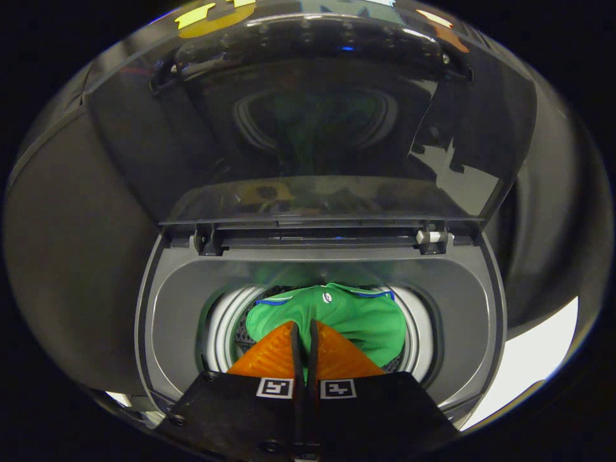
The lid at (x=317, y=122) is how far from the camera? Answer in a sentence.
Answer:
The camera is 11.3 centimeters from the lid at (x=317, y=122).
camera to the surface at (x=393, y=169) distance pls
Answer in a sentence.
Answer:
It's about 13.7 centimeters away.
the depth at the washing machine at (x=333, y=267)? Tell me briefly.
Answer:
Close to 19.0 centimeters.
